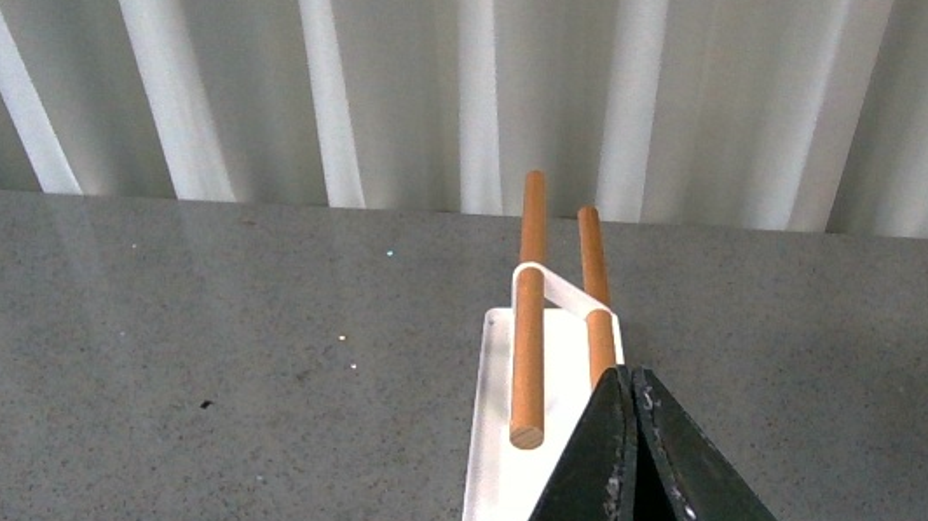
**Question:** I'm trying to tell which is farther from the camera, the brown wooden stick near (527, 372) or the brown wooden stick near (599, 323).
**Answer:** Of the brown wooden stick near (527, 372) and the brown wooden stick near (599, 323), the one farther from the camera is the brown wooden stick near (599, 323).

